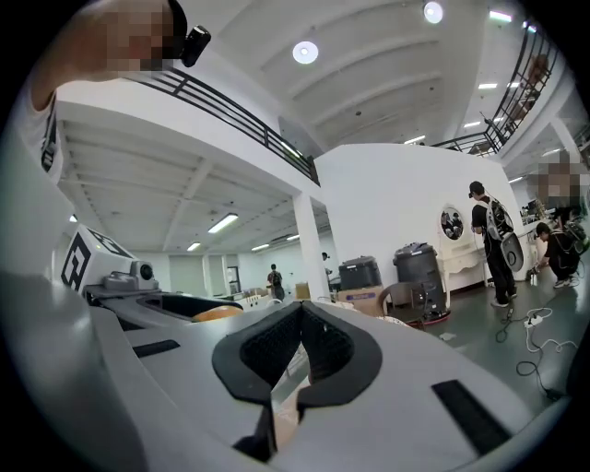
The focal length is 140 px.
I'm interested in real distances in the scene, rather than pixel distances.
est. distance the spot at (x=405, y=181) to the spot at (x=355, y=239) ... 1.4 m
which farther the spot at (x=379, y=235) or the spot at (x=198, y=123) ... the spot at (x=379, y=235)
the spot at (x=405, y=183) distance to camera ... 2.1 m
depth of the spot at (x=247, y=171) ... 1.5 m
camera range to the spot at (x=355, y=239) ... 2.6 m
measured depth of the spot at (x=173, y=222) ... 2.3 m
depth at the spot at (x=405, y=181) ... 2.1 m
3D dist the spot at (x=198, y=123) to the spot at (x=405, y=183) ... 3.1 m
